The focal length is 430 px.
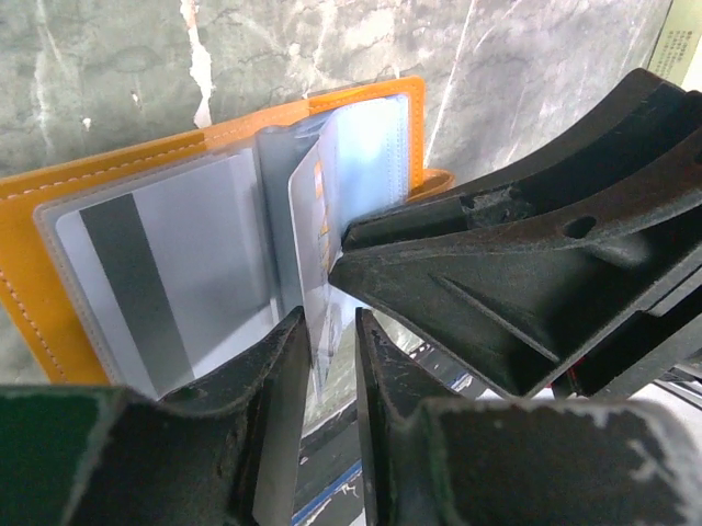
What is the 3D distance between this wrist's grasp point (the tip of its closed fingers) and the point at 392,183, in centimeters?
6.3

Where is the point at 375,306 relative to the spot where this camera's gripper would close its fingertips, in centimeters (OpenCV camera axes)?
(0.8, -0.4, 0.6)

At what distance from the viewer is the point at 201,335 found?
0.140m

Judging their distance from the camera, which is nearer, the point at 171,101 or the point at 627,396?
the point at 171,101

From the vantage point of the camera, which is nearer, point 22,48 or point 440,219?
point 22,48

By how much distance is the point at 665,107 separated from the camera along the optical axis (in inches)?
5.17

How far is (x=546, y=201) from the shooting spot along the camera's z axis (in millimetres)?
152

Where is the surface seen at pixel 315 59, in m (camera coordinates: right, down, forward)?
(-0.012, -0.069, 0.143)

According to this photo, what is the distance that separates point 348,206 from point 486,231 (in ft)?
0.185

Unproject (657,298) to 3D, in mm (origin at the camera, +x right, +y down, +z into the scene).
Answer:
(83, 9, 115)

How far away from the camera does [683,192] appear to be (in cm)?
10.1

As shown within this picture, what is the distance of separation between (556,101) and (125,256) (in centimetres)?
28.1

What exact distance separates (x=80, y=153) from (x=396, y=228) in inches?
4.11

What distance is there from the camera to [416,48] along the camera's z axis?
17.4 cm

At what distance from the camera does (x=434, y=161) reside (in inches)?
8.35

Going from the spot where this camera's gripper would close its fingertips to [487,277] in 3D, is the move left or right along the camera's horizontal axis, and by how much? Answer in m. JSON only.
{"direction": "right", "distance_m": 0.043}

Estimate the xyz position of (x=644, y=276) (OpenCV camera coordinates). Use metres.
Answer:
(0.080, 0.003, 0.116)

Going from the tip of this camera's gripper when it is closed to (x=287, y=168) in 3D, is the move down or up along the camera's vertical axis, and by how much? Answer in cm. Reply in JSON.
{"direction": "up", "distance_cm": 4.9}

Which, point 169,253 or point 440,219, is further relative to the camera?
point 440,219

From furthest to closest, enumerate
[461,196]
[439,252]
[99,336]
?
[461,196] > [439,252] > [99,336]

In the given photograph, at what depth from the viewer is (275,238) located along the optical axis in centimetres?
14.6

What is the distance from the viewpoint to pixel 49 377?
0.372ft

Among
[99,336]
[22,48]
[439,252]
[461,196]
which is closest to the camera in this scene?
[22,48]

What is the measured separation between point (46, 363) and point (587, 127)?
179 mm

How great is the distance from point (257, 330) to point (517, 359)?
0.092m

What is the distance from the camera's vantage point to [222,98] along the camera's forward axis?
12.6 centimetres

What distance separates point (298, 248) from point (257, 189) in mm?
25
